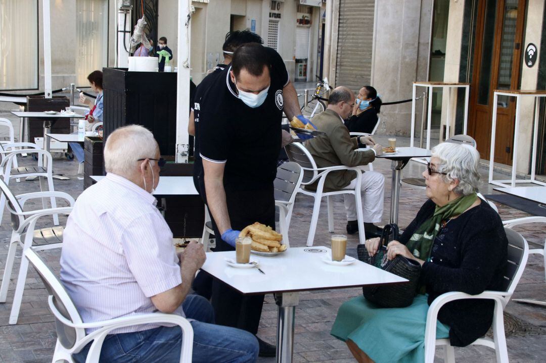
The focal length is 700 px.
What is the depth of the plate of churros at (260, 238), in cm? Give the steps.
Opposite edges: (239, 234), (283, 240)
Physical size ≈ 20.1 cm
Size in pixels = √((283 - 239)² + (240 - 234)²) = 44 px
Depth = focal length · physical size / size in pixels = 700 · 20.1 / 44 = 319.8 cm
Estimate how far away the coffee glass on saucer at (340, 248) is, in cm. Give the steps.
Opposite edges: (339, 235), (339, 261)
Physical size ≈ 11.9 cm
Size in pixels = 261 - 235 = 26 px
Depth = focal length · physical size / size in pixels = 700 · 11.9 / 26 = 320.4 cm
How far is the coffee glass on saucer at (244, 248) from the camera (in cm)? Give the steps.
Opposite edges: (244, 236), (242, 263)
Physical size ≈ 11.7 cm
Size in pixels = √((244 - 242)² + (263 - 236)²) = 27 px
Depth = focal length · physical size / size in pixels = 700 · 11.7 / 27 = 303.3 cm
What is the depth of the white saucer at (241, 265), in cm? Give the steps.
Opposite edges: (225, 262), (258, 265)
Physical size ≈ 14.2 cm
Size in pixels = √((258 - 225)² + (265 - 262)²) = 33 px
Depth = focal length · physical size / size in pixels = 700 · 14.2 / 33 = 301.2 cm
